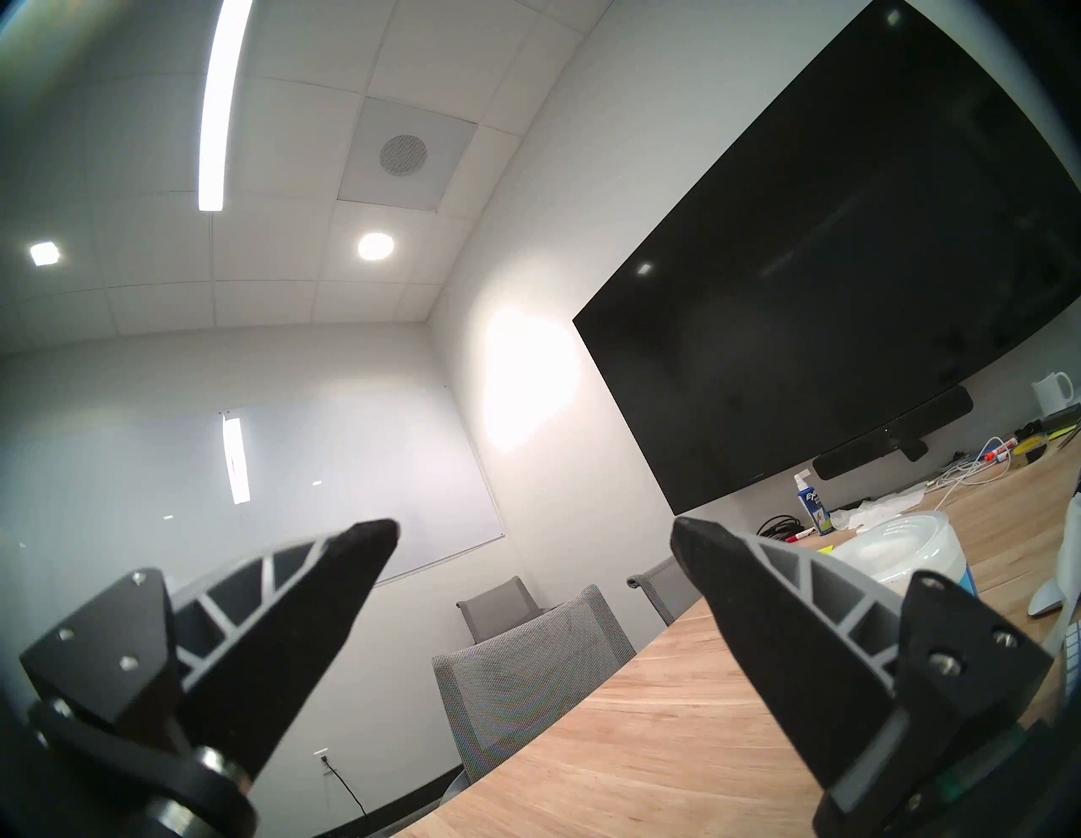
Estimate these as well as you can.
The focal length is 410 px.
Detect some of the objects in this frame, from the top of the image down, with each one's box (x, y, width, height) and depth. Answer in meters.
1. large black television: [574, 2, 507, 511]; 0.900 m
2. black soundbar: [813, 385, 160, 95]; 0.965 m
3. whiteboard: [0, 387, 502, 221]; 1.734 m
4. blue spray bottle: [795, 470, 39, 65]; 1.122 m
5. gray mesh chair: [627, 556, 74, 70]; 1.142 m
6. gray mesh chair: [456, 576, 87, 67]; 2.423 m
7. gray mesh chair: [433, 585, 201, 197]; 0.877 m

